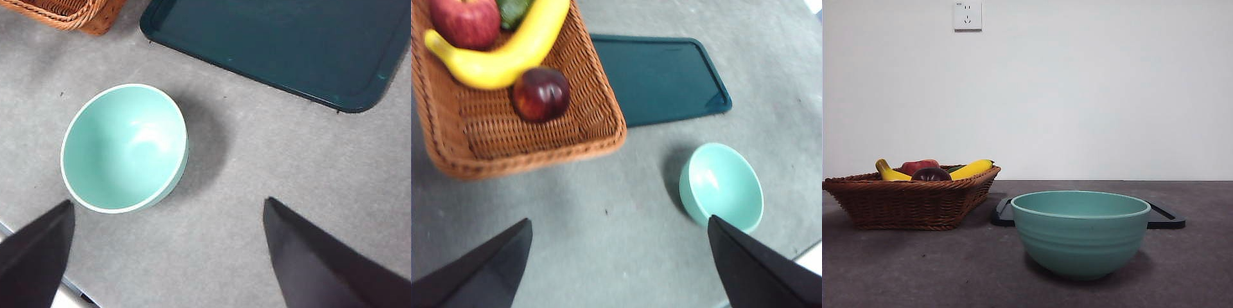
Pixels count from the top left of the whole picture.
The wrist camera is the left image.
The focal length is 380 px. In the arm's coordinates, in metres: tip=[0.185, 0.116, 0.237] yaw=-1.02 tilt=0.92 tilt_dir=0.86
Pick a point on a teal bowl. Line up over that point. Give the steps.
Teal bowl: at (124, 146)
Spot straight below the gripper: (266, 278)
Error right in the image ≈ -0.124 m
Error up in the image ≈ 0.123 m
Image right, in the arm's axes = (cos(yaw), sin(yaw)) = (cos(-1.02), sin(-1.02)) = (0.523, -0.852)
Image up, in the arm's axes = (-sin(yaw), cos(yaw)) = (0.852, 0.523)
Move = error right × image right + error up × image up = -0.124 × (0.523, -0.852) + 0.123 × (0.852, 0.523) = (0.040, 0.170) m
Target = tip + move = (0.185, 0.116) + (0.040, 0.170) = (0.225, 0.286) m
Distance to move = √(0.040² + 0.170²) = 0.175 m
Lined up to begin with (within 0.02 m)? 0.175 ≥ 0.02, so no
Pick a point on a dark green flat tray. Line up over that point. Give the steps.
Dark green flat tray: at (288, 13)
Spot straight below the gripper: (266, 278)
Error right in the image ≈ 0.050 m
Error up in the image ≈ 0.246 m
Image right, in the arm's axes = (cos(yaw), sin(yaw)) = (cos(-1.02), sin(-1.02)) = (0.523, -0.852)
Image up, in the arm's axes = (-sin(yaw), cos(yaw)) = (0.852, 0.523)
Move = error right × image right + error up × image up = 0.050 × (0.523, -0.852) + 0.246 × (0.852, 0.523) = (0.236, 0.086) m
Target = tip + move = (0.185, 0.116) + (0.236, 0.086) = (0.421, 0.202) m
Distance to move = √(0.236² + 0.086²) = 0.251 m
Lined up to begin with (within 0.02 m)? 0.251 ≥ 0.02, so no
